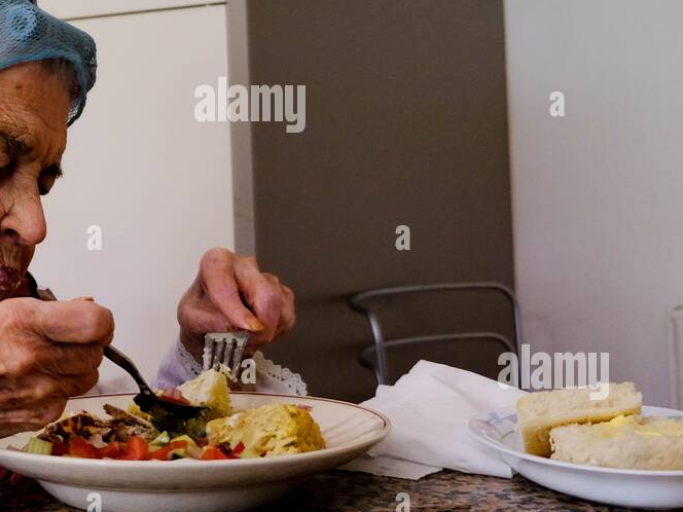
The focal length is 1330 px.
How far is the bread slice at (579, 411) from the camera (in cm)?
93.0
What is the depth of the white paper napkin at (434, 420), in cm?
105.8
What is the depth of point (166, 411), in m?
1.071
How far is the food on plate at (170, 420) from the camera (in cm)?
99.9
